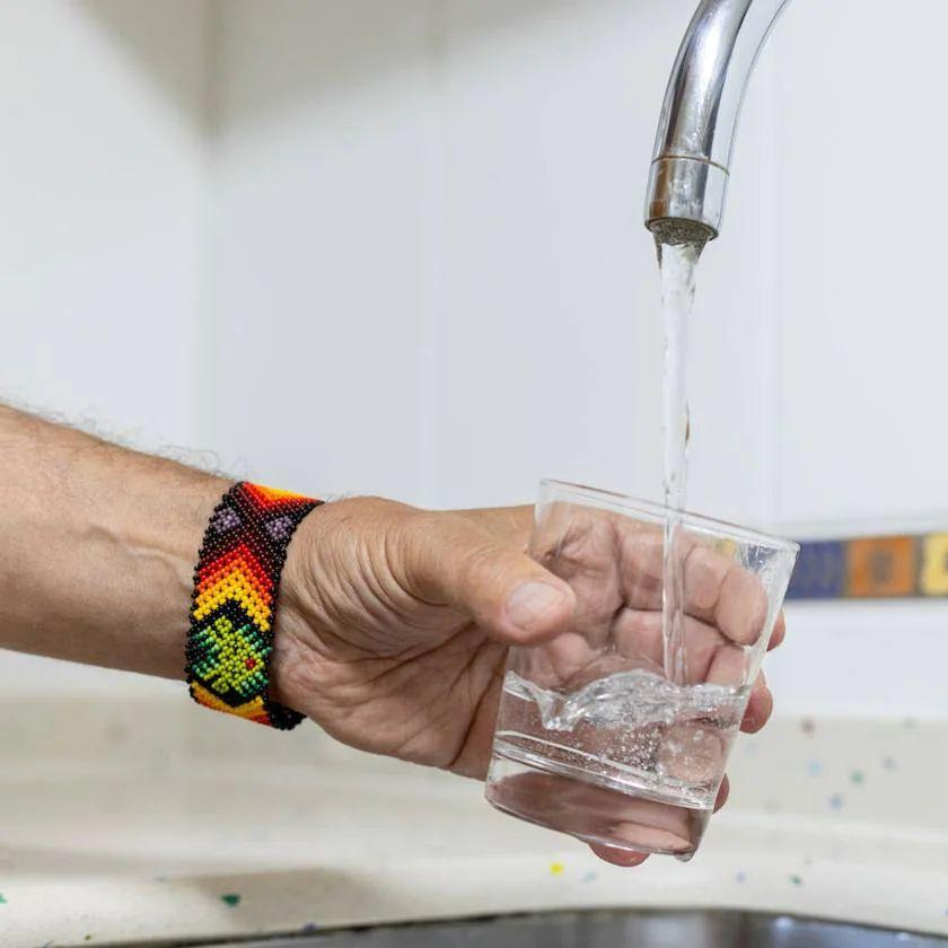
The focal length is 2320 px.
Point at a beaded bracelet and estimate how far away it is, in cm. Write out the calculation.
Pixel: (242, 603)
Edge pixels: (228, 711), (255, 483)
Size in the image = √((255 − 228)² + (711 − 483)²) = 230 px
Actual size ≈ 6.9 cm
Depth = focal length × actual size ÷ size in the image = 2320 × 6.9 ÷ 230 = 69.6 cm
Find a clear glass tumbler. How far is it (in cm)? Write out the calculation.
Pixel: (623, 678)
Edge pixels: (585, 839), (685, 514)
Size in the image = √((685 − 585)² + (839 − 514)²) = 340 px
Actual size ≈ 8.7 cm
Depth = focal length × actual size ÷ size in the image = 2320 × 8.7 ÷ 340 = 59.4 cm
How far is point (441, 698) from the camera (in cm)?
74.1
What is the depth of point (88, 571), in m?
0.71
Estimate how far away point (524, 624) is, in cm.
58.3
